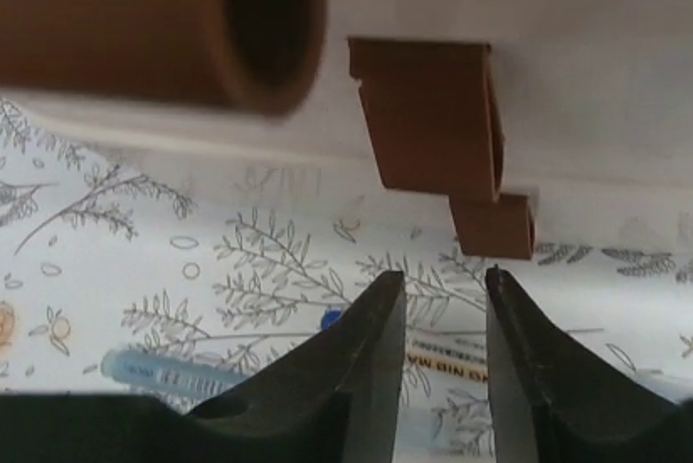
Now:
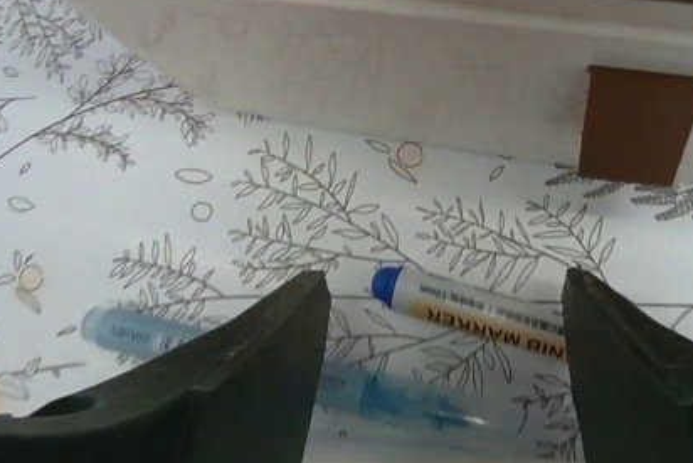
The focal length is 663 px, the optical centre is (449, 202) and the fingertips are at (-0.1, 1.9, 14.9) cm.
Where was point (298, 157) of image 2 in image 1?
[264, 225]
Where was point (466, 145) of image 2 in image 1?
[390, 213]
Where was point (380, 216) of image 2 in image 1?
[328, 269]
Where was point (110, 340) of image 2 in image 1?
[123, 376]
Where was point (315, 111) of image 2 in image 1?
[274, 199]
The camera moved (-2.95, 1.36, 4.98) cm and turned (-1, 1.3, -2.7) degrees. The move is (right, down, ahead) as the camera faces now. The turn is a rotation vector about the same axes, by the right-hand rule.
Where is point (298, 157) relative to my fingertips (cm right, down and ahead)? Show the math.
Match in image 1: (264, 225)
Lens distortion: small
Without the rotation = (264, 225) rotated by (1, -1.3, 2.7) degrees = (247, 204)
Shift in x = 247 - 298 = -51 px
Pixels from centre = 247 - 449 = -202 px
Depth = (focal length * move right - pixels from centre * move ahead) / shift = (663 * (-2.95) - (-202) * 4.98) / (-51) = (-1955.85 - (-1005.96)) / (-51) = -949.89 / (-51) = 18.6 cm
Right of the camera = (x - centre x) * depth / focal length = (298 - 449) * 18.6 / 663 = -4.2 cm
Down from the camera = (y - centre y) * depth / focal length = (157 - 202) * 18.6 / 663 = -1.3 cm
Offset = (right, down, depth) - fingertips = (-4.2, -1.3, 18.6) - (-0.1, 1.9, 14.9) = (-4.1, -3.2, 3.7) cm
Between the fingers? no
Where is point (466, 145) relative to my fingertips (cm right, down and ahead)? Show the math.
Match in image 1: (390, 213)
Lens distortion: small
Without the rotation = (390, 213) rotated by (1, -1.3, 2.7) degrees = (375, 198)
Shift in x = 375 - 466 = -91 px
Pixels from centre = 375 - 449 = -74 px
Depth = (focal length * move right - pixels from centre * move ahead) / shift = (663 * (-2.95) - (-74) * 4.98) / (-91) = (-1955.85 - (-368.52)) / (-91) = -1587.33 / (-91) = 17.4 cm
Right of the camera = (x - centre x) * depth / focal length = (466 - 449) * 17.4 / 663 = 0.4 cm
Down from the camera = (y - centre y) * depth / focal length = (145 - 202) * 17.4 / 663 = -1.5 cm
Offset = (right, down, depth) - fingertips = (0.4, -1.5, 17.4) - (-0.1, 1.9, 14.9) = (0.5, -3.4, 2.5) cm
Between the fingers? no
